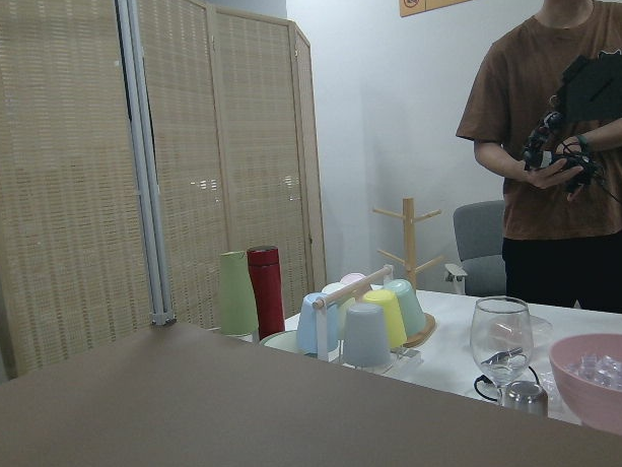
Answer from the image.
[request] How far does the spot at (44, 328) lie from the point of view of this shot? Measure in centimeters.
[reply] roughly 123.7 cm
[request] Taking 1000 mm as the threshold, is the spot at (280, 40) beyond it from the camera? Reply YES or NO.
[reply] YES
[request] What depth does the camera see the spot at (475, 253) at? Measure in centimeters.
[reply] roughly 215.8 cm
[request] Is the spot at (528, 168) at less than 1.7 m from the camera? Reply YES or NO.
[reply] YES
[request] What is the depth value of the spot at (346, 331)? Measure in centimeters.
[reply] roughly 73.4 cm
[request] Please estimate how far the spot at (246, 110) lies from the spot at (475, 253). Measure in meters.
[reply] roughly 1.199 m
